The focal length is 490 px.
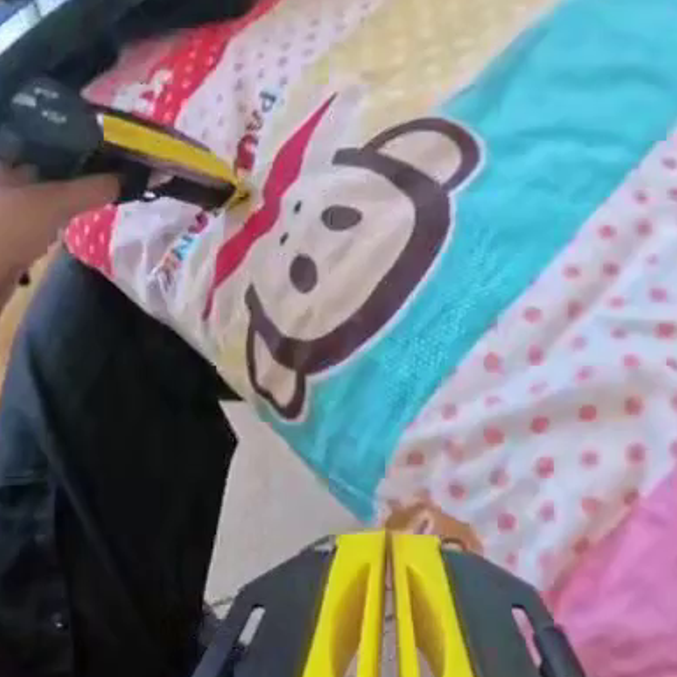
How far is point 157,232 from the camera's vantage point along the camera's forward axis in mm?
527

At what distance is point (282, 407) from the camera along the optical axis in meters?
0.397

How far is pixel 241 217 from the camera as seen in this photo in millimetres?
460

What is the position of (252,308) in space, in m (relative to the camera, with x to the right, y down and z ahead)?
(-0.071, -0.027, 0.425)

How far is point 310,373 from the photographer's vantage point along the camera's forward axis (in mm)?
379

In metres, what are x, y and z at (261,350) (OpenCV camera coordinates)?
(-0.063, 0.009, 0.416)

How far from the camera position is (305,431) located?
380 millimetres

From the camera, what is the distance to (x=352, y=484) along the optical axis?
34.2cm

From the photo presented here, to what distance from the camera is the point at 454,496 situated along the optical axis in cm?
29.2

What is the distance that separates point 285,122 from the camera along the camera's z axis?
0.454 meters

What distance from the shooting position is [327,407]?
364mm
